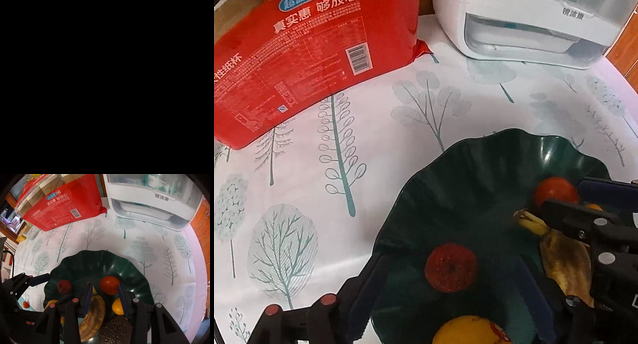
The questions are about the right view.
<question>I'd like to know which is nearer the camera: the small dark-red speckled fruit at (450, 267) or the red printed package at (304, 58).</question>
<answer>the small dark-red speckled fruit</answer>
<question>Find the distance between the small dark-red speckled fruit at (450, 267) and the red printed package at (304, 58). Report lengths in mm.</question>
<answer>215 mm</answer>
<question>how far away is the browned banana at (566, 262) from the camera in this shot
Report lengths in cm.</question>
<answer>10.6 cm</answer>
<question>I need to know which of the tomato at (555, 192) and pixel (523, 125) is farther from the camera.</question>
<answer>pixel (523, 125)</answer>
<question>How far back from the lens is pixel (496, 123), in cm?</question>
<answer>19.6 cm</answer>
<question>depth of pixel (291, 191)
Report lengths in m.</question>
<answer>0.175 m</answer>
